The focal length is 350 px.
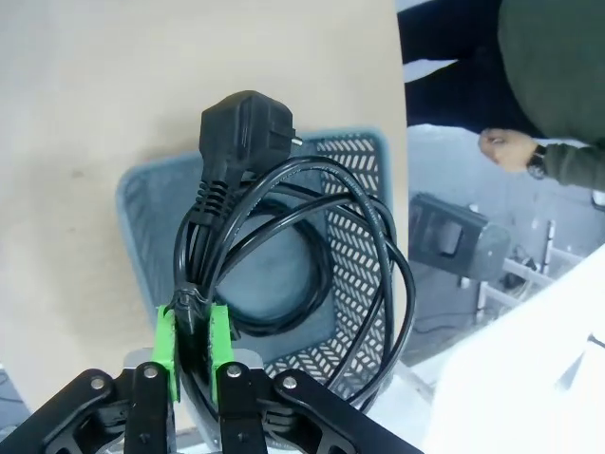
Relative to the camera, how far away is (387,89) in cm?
35.2

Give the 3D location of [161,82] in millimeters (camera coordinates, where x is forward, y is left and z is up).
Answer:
(307, 140, 146)

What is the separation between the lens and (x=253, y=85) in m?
0.35

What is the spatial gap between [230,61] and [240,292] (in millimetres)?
250

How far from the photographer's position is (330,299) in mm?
389

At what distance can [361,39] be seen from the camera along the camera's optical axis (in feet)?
1.12

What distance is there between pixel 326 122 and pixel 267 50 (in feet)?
0.34

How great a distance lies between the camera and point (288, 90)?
1.158 ft

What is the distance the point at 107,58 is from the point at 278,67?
0.18m

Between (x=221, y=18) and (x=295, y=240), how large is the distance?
263 millimetres

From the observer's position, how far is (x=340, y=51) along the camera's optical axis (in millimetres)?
345

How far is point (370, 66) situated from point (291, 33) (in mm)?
95

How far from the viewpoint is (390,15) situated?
335 millimetres

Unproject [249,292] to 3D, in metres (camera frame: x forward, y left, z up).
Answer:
(0.366, 0.057, -0.070)

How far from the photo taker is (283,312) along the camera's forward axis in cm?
38.2

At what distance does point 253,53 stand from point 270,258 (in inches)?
8.83

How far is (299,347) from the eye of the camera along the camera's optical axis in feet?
1.29

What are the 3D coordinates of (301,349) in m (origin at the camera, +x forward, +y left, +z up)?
(0.394, 0.001, -0.144)
